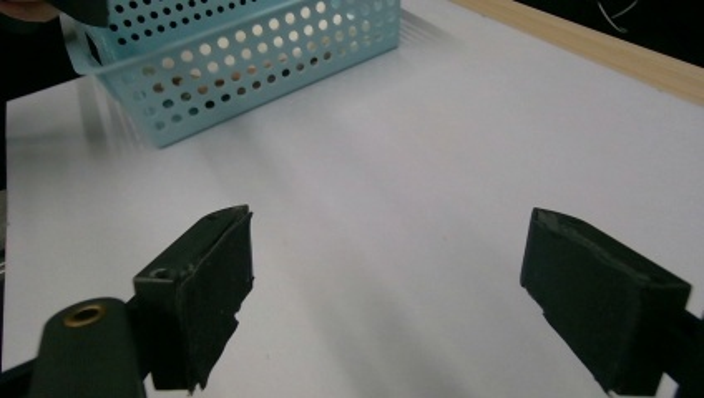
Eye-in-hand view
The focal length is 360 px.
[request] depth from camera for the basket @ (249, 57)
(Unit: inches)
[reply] Somewhere near 12.1 in.
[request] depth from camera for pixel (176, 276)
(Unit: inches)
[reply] Somewhere near 2.5 in.
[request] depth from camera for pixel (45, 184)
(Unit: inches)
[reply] Somewhere near 12.1 in.
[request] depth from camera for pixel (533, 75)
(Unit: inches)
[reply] Somewhere near 13.2 in.
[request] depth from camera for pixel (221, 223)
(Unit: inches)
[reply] Somewhere near 3.2 in.
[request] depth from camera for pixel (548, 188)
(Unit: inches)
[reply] Somewhere near 9.8 in.
